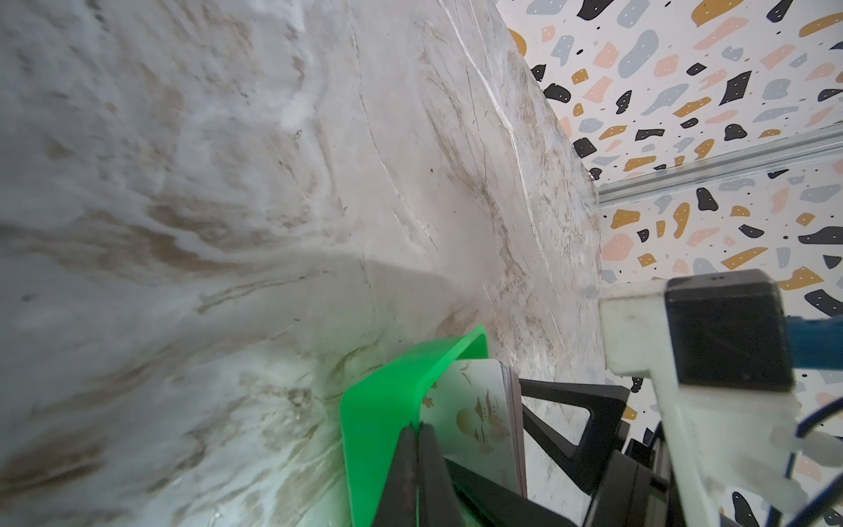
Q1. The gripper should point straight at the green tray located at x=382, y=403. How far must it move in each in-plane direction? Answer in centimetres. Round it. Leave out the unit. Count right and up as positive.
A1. -1, 0

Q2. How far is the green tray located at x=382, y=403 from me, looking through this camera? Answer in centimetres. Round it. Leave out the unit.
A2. 10

